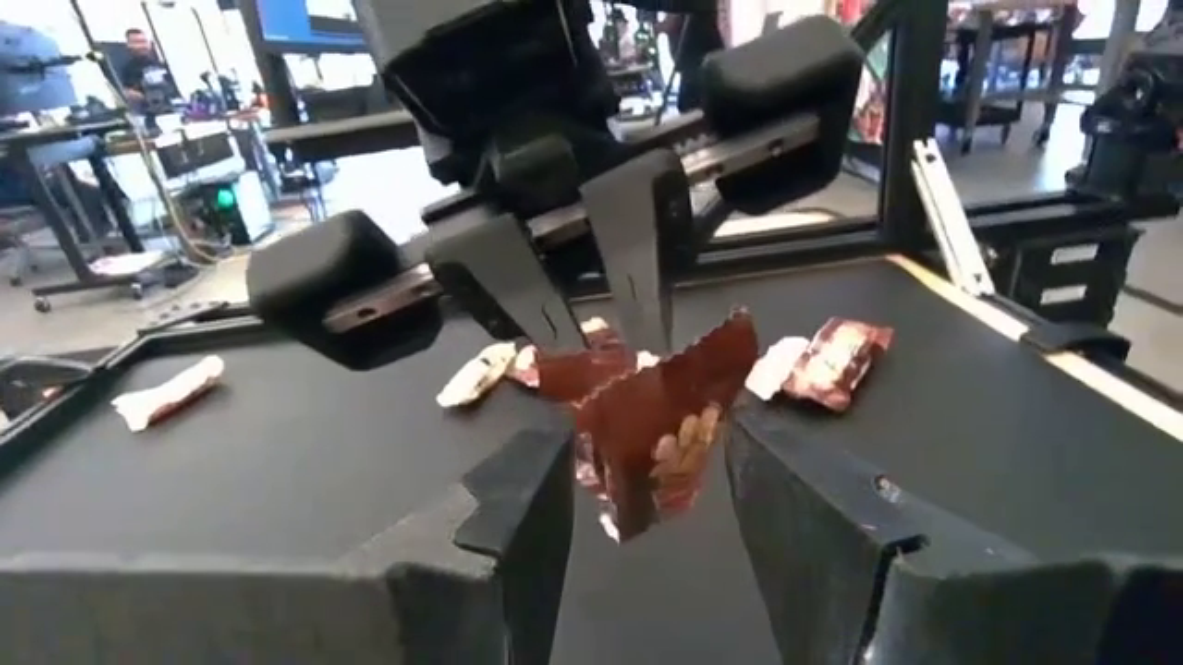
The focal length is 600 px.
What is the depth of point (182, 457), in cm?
39.5
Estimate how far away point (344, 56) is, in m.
1.09
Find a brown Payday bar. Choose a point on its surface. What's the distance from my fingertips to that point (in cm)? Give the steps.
Where the fingertips would meet: pixel (652, 442), depth ≈ 11.0 cm
Brown Payday bar: pixel (847, 344), depth ≈ 38.6 cm
Forward = object depth − fingertip depth = 38.6 − 11.0 = 27.6 cm
Right of the fingertips ≈ 15.2 cm
Down from the fingertips ≈ -1.5 cm
Total distance = √(forward² + right² + down²) = √(27.6² + 15.2² + (-1.5)²) = 31.5 cm
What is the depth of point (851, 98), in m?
0.17
